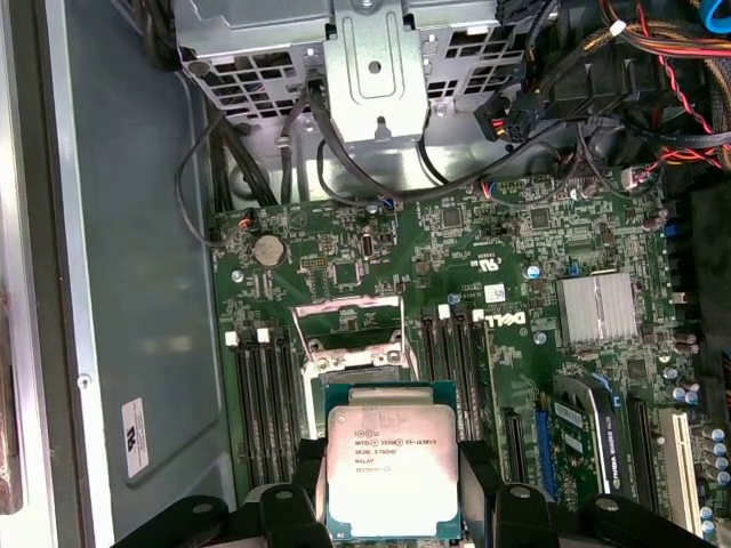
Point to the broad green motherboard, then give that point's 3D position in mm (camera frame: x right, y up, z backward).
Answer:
(458, 262), at (62, 12, -300)

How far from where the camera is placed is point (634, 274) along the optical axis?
29.8cm

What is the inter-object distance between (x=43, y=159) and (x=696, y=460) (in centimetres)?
39.4

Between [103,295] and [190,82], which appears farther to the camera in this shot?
[190,82]

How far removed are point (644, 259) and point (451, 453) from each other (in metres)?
0.234

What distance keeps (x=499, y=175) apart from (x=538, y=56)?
9.4cm

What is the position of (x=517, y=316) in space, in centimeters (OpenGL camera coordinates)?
(10.1, -2.5, -29.9)

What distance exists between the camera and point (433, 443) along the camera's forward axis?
0.142 m

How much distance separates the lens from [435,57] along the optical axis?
0.253 m

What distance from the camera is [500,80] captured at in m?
0.290

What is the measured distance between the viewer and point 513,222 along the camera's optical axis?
0.986 feet

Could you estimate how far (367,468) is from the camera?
0.468ft

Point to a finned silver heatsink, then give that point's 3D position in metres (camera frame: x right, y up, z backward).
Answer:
(595,309), at (0.149, -0.020, -0.290)

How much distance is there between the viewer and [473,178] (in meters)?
0.293

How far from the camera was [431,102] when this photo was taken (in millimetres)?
312

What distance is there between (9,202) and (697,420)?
1.650 ft

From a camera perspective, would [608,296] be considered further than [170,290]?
Yes

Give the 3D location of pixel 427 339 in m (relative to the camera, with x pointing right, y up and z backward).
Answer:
(0.041, -0.039, -0.296)

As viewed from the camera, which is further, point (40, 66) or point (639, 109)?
point (639, 109)
